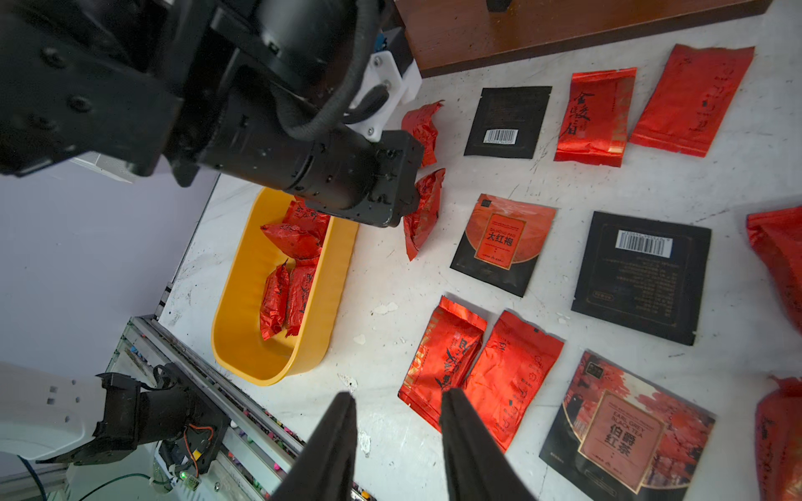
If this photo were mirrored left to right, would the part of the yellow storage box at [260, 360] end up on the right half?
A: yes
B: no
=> A
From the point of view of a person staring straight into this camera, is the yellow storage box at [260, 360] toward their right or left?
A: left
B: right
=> B
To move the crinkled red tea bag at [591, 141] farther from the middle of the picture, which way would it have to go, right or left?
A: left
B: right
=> B
